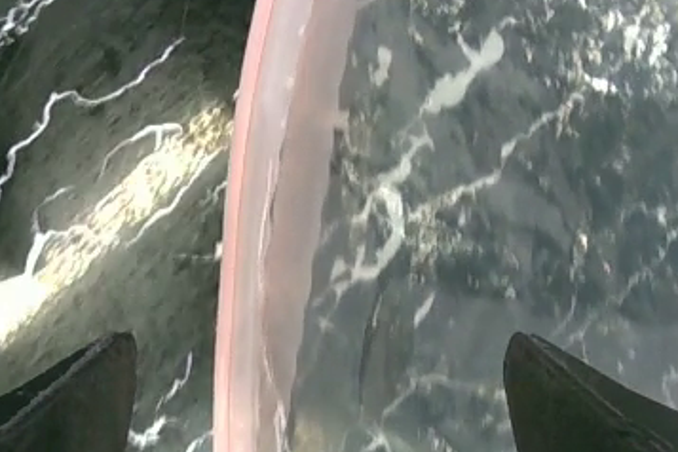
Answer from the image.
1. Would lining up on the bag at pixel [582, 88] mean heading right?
yes
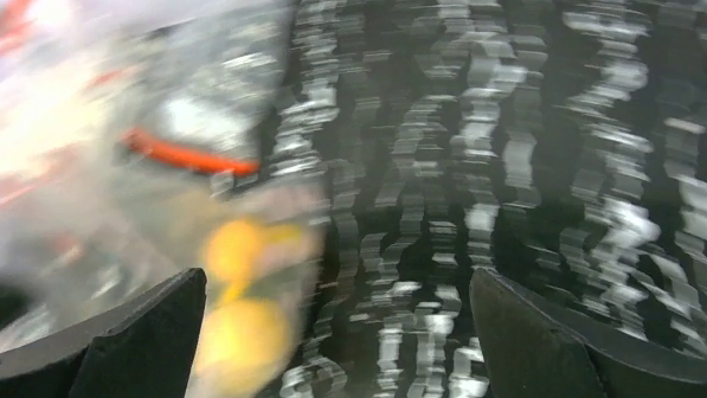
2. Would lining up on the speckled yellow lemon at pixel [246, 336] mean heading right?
no
